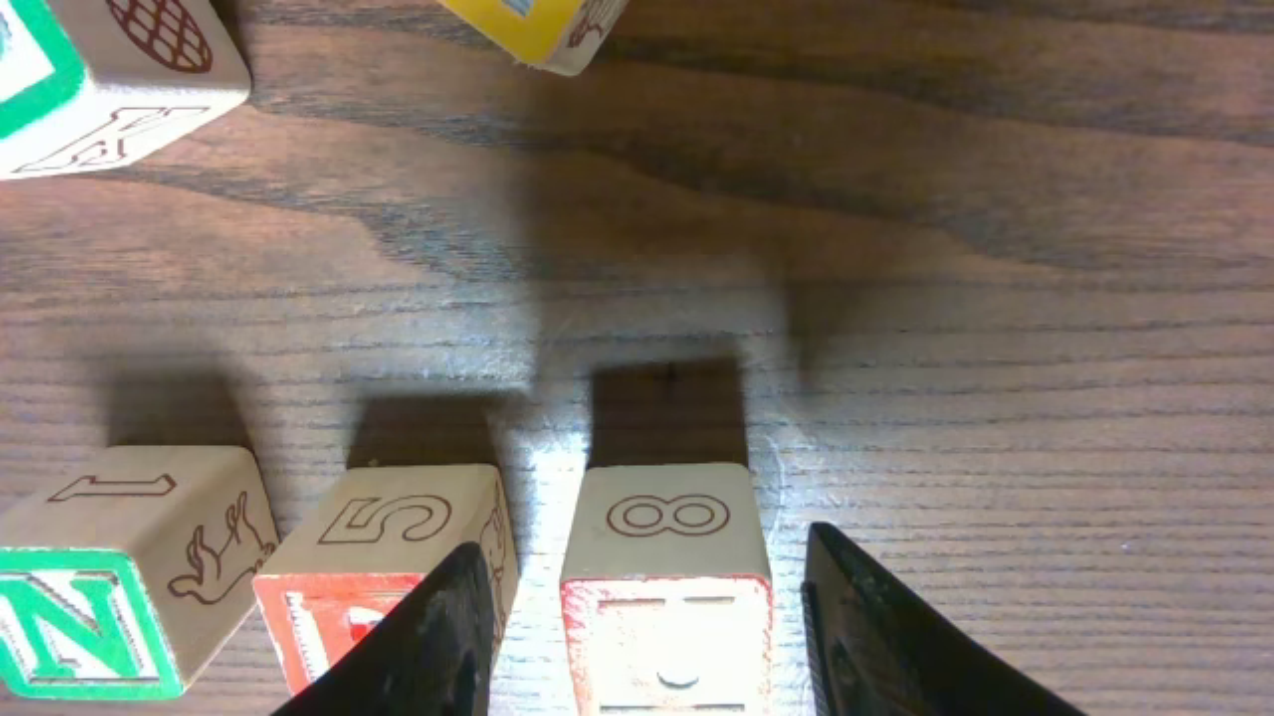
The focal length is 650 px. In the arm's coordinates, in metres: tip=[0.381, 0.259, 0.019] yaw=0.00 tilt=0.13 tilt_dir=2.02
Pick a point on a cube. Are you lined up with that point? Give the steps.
Cube: at (140, 545)
Going straight down, the gripper lands at: (629, 592)
Error right in the picture ≈ -0.074 m
Error up in the picture ≈ 0.006 m
Picture right, in the arm's axes = (cos(yaw), sin(yaw)) = (cos(0.00), sin(0.00)) = (1.000, 0.000)
Picture up, in the arm's axes = (-sin(yaw), cos(yaw)) = (0.000, 1.000)
Move = error right · picture right + error up · picture up = -0.074 · (1.000, 0.000) + 0.006 · (0.000, 1.000) = (-0.074, 0.006) m
New position = tip + move = (0.381, 0.259) + (-0.074, 0.006) = (0.307, 0.265) m
Distance to move = √((-0.074)² + 0.006²) = 0.074 m
Lined up (within 0.02 m)? 0.074 ≥ 0.02, so no
